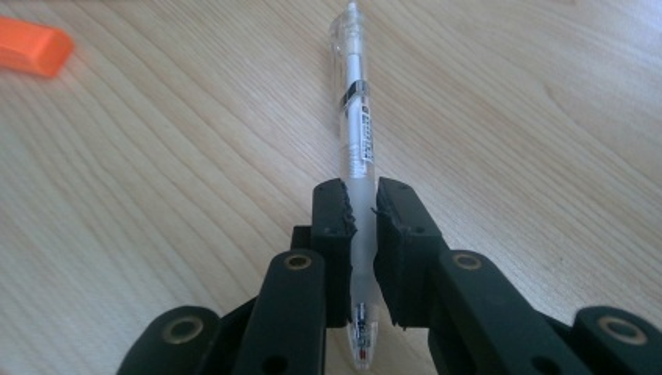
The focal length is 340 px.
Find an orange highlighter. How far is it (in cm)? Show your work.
Location: (35, 44)
Endpoints: (28, 70), (38, 25)
Apparent span = √((38 - 28)² + (70 - 25)²) = 46 px
Physical span ≈ 2.3 cm
Distance = focal length × physical span / apparent span = 340 × 2.3 / 46 = 17.0 cm
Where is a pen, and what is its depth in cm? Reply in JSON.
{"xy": [348, 49], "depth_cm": 12.7}
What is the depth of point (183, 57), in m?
0.167
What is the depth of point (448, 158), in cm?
13.9
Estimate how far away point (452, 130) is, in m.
0.143
